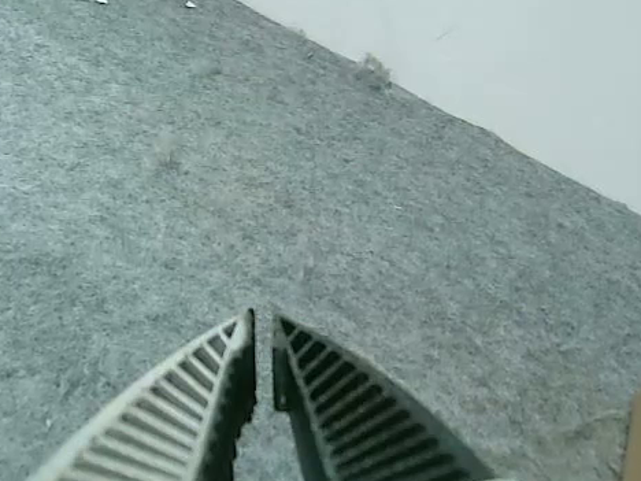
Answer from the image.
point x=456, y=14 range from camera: 49 centimeters
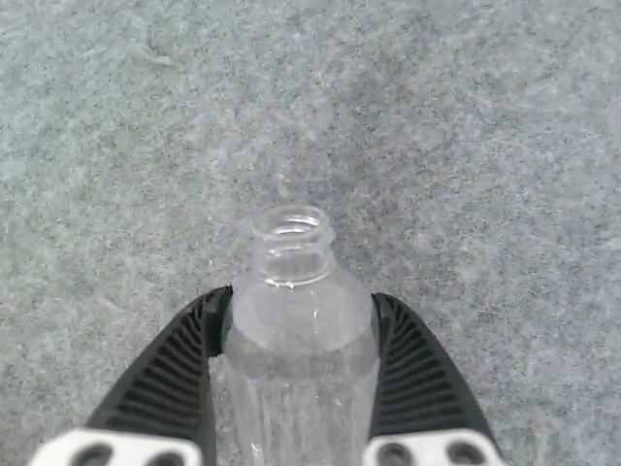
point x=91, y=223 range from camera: 23 centimeters
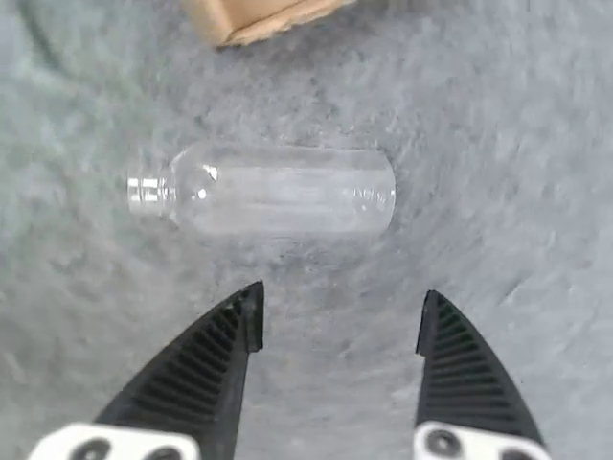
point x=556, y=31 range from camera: 27 centimeters
